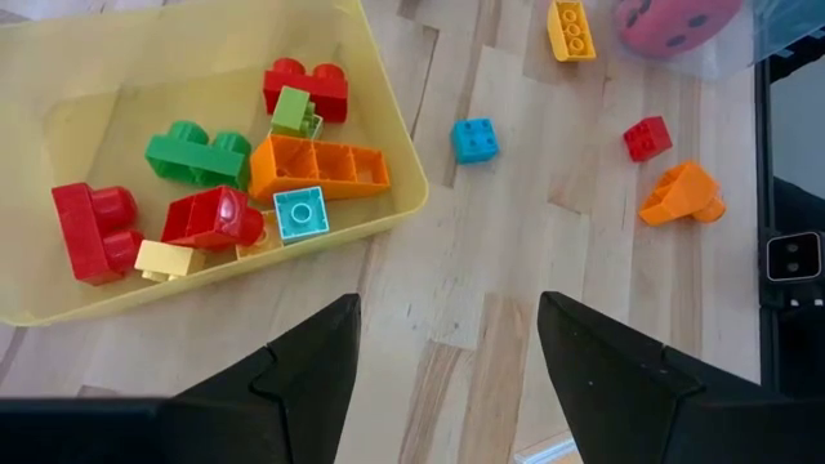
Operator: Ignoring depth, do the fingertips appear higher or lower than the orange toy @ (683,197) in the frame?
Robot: lower
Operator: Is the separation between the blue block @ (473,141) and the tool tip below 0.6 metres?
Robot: yes
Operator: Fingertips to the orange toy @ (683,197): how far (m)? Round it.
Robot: approx. 0.36 metres
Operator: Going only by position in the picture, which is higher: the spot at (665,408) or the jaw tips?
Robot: the jaw tips
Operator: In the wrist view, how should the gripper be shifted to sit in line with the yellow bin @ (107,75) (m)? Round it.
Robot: left by 0.25 metres, then up by 0.06 metres
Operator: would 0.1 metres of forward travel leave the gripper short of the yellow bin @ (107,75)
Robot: yes
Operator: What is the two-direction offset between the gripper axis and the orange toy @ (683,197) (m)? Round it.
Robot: right by 0.23 metres, then down by 0.04 metres
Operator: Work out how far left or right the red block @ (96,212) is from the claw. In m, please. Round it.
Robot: left by 0.22 metres
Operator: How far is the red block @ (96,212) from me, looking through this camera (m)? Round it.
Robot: approx. 0.28 metres
